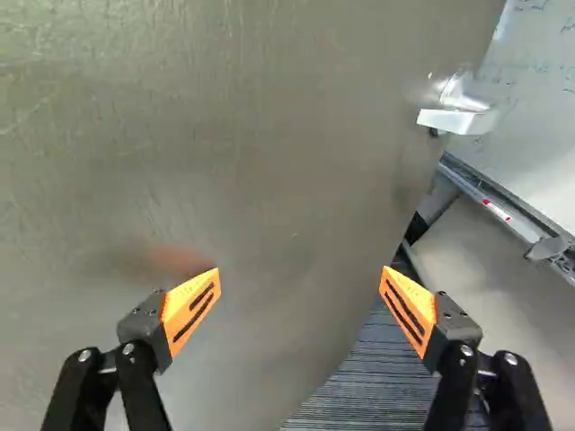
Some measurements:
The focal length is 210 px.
Give me the depth of the spot at (378, 419). Give it in metres. Answer: Close to 0.77 m.
If you stretched a string from the spot at (375, 397) straight to the spot at (378, 419), how long would it be (metres)? Answer: approx 0.07 m
How far off is the spot at (487, 196) from whoever took this picture (metres)? Answer: About 0.79 m from the camera.
Give me the range from the camera to the spot at (65, 380). Give it in metres. Answer: That's 0.09 m.
Tell me which of the spot at (375, 397) and the spot at (131, 338) sits nearer to the lens. Answer: Looks like the spot at (131, 338).
